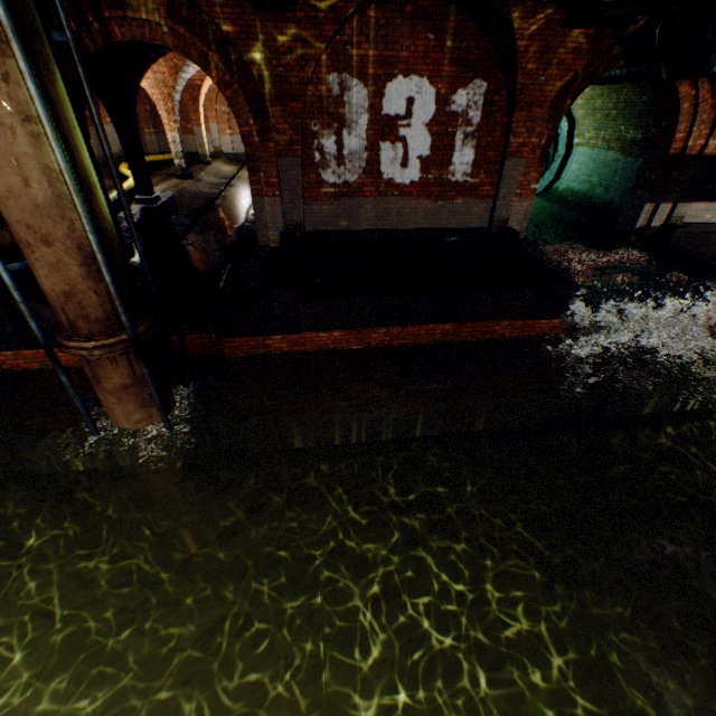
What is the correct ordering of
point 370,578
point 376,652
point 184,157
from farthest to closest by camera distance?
point 184,157 → point 370,578 → point 376,652

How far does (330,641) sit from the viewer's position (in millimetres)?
6801

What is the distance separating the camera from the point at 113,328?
15.8 feet

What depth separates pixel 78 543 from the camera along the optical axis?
26.3 ft

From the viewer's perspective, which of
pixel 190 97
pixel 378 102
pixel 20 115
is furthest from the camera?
pixel 190 97

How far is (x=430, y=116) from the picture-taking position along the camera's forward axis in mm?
7527

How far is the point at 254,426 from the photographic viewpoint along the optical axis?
8.77 metres

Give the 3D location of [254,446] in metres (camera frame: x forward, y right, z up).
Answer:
(9.17, -2.65, -2.28)

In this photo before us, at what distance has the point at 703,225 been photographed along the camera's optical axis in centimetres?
984

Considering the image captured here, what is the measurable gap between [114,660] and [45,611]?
1862 millimetres

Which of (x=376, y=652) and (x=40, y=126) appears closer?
(x=40, y=126)

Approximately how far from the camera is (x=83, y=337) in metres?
4.75

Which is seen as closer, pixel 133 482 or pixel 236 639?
pixel 236 639

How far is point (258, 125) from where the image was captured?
23.2 ft

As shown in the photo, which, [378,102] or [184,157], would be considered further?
[184,157]

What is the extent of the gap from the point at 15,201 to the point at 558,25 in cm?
840

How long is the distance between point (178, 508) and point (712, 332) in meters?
13.3

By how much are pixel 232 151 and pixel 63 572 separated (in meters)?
25.0

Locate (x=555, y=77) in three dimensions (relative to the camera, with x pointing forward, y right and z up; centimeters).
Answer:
(699, 386, 547)

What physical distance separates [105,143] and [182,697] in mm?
8767

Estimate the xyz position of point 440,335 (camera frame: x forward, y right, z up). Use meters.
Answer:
(8.01, 1.84, 0.51)

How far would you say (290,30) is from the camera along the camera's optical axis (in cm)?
580

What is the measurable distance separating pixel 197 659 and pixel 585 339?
10.9m
